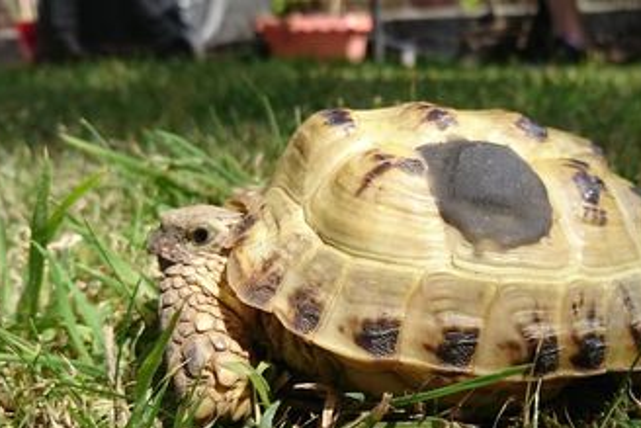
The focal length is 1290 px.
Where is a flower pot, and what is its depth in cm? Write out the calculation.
Location: (317, 36)
Endpoints: (256, 30), (366, 38)
Span in pixels = √((366 - 256)² + (38 - 30)²) = 110 px
True span ≈ 41.6 cm
Depth = focal length · true span / span in pixels = 1290 · 41.6 / 110 = 487.9 cm
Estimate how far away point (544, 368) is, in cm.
129.8
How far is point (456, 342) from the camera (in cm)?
128.9
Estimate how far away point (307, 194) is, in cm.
141.1
